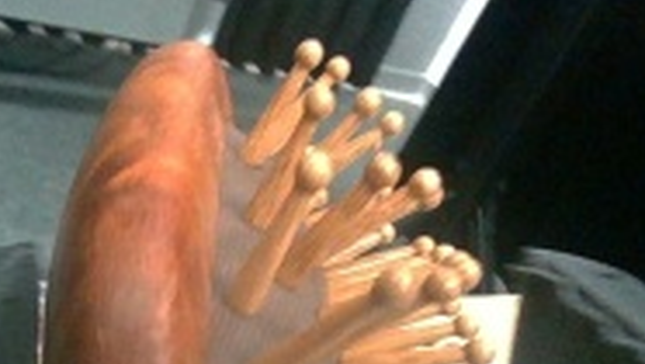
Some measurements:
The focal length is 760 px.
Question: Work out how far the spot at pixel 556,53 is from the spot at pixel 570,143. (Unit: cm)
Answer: It's about 17.3 cm.

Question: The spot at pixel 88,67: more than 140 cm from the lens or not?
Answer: Yes

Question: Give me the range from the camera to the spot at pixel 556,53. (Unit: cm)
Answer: It's about 135.5 cm away.

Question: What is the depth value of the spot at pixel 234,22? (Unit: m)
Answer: The spot at pixel 234,22 sits about 2.194 m away.

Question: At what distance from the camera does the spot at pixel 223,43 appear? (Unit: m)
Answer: I'd estimate 2.222 m.

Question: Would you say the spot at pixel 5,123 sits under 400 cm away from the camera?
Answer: Yes

